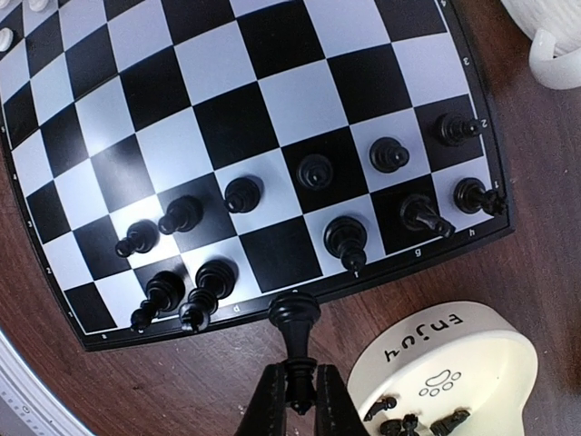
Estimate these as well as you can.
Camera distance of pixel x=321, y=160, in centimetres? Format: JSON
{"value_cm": 12.8}

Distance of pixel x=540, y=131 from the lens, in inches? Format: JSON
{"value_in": 5.6}

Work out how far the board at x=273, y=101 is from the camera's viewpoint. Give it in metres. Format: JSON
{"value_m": 0.127}

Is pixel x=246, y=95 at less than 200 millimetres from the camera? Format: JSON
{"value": true}

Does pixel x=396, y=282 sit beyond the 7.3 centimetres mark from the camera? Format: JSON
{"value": true}

